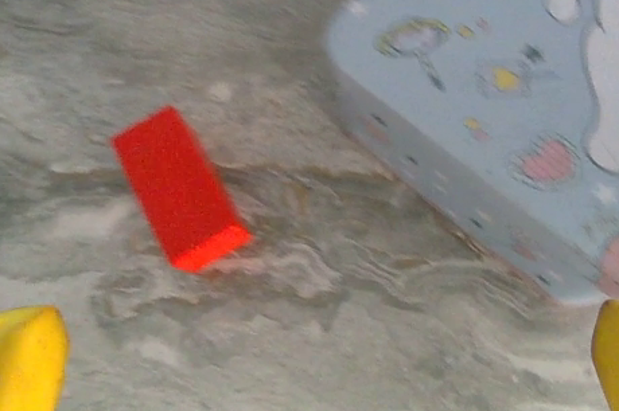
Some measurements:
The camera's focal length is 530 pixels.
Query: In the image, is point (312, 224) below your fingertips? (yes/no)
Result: No
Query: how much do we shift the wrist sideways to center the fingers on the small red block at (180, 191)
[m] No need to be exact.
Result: 0.05 m left
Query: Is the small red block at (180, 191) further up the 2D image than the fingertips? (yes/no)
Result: Yes
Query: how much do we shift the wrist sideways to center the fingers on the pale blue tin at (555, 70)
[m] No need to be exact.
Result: 0.07 m right
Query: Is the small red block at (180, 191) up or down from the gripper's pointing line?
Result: Down
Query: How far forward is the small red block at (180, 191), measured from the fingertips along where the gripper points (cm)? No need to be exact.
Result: Around 10 cm
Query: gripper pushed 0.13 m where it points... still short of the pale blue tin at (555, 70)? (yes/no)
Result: No
